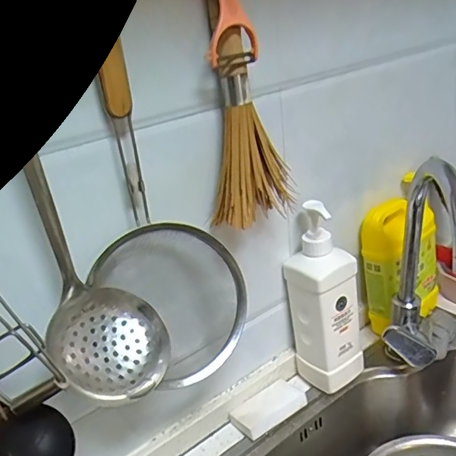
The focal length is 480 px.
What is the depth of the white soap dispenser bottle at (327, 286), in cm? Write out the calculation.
Endpoints: (308, 200), (336, 392)
Real span ≈ 28.1 cm
Span in the image = √((336 − 308)² + (392 − 200)²) = 194 px
Depth = focal length × real span ÷ span in the image = 480 × 28.1 ÷ 194 = 69.5 cm
